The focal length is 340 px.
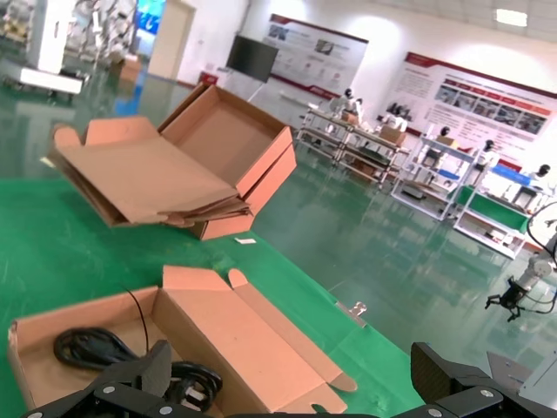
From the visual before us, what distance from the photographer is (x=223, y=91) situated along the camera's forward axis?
0.81 meters

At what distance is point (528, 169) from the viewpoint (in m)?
5.00

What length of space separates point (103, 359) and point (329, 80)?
6748 mm

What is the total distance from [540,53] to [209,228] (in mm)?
6235

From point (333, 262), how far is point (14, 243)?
90.76 inches

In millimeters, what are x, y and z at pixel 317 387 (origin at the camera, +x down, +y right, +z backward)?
(256, 53, -489)

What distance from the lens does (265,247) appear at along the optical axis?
84.6 cm

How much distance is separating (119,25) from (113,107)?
231.2 centimetres

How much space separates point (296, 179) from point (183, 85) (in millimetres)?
3853

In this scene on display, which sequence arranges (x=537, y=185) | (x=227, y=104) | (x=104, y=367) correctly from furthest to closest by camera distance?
(x=537, y=185) > (x=227, y=104) > (x=104, y=367)

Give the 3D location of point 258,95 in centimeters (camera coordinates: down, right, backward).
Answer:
(-243.7, -46.9, -721.5)

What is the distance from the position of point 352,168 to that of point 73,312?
223.08 inches

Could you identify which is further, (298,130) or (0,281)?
(298,130)

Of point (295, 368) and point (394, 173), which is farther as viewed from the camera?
point (394, 173)

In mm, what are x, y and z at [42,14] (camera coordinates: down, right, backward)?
(-1984, -2409, -3414)

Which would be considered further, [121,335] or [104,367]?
[121,335]

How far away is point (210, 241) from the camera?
2.526 feet

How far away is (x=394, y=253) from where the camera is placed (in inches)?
130.97

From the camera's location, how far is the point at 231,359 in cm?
43.0

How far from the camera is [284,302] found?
26.29 inches

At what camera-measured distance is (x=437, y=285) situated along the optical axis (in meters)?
3.00

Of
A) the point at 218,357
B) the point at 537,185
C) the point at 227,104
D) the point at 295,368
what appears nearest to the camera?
the point at 218,357

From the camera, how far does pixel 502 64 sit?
17.003 ft
